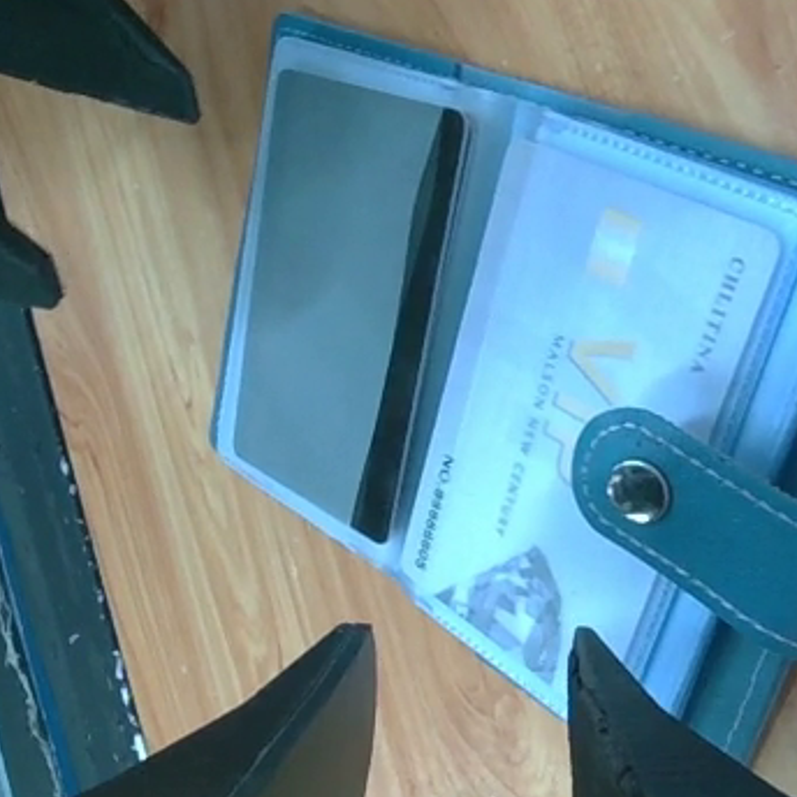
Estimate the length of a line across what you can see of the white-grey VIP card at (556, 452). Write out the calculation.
Physical size ≈ 8.8 cm
Edge pixels: (484, 649), (654, 186)
Apparent size = sqrt((654 - 484)^2 + (649 - 186)^2) = 493 px
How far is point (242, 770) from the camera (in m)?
0.089
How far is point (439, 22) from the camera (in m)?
0.190
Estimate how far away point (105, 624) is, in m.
0.325
